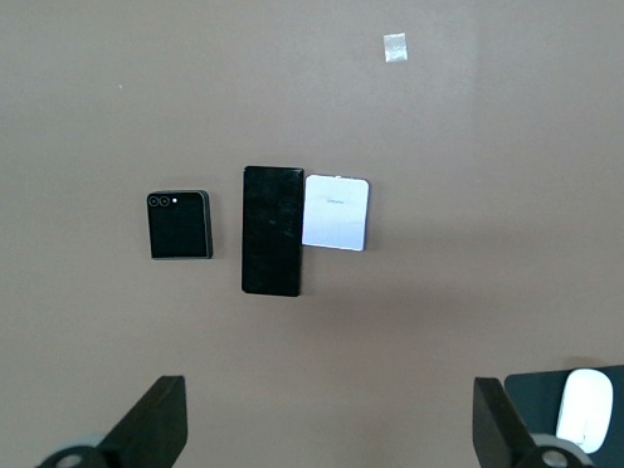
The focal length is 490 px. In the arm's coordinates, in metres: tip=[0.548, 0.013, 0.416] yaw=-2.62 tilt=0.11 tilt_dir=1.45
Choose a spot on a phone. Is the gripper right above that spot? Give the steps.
Phone: at (272, 189)
Going straight down, the gripper lands at: (376, 193)
Error right in the picture ≈ -0.123 m
Error up in the picture ≈ 0.007 m
Picture right, in the arm's axes = (cos(yaw), sin(yaw)) = (cos(-2.62), sin(-2.62)) = (-0.867, -0.498)
Picture up, in the arm's axes = (-sin(yaw), cos(yaw)) = (0.498, -0.867)
Move = error right * picture right + error up * picture up = -0.123 * (-0.867, -0.498) + 0.007 * (0.498, -0.867) = (0.110, 0.055) m
New position = tip + move = (0.548, 0.013) + (0.110, 0.055) = (0.658, 0.068) m
Distance to move = sqrt(0.110^2 + 0.055^2) = 0.123 m
Lined up (within 0.02 m)? 0.123 >= 0.02, so no
